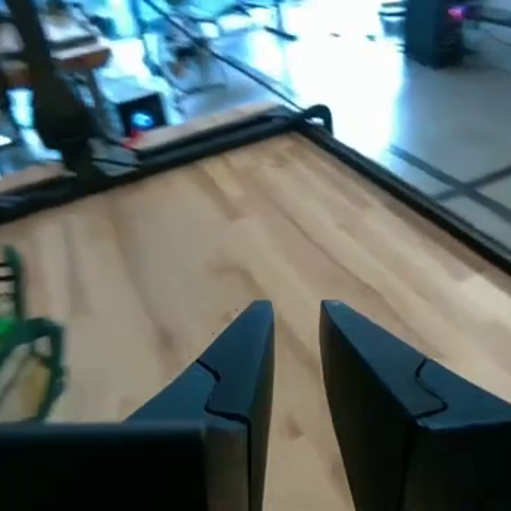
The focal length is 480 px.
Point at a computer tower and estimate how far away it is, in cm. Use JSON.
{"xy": [432, 25], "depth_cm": 324.8}
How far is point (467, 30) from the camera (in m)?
3.336
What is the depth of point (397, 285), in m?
0.505
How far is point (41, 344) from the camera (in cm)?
31.3
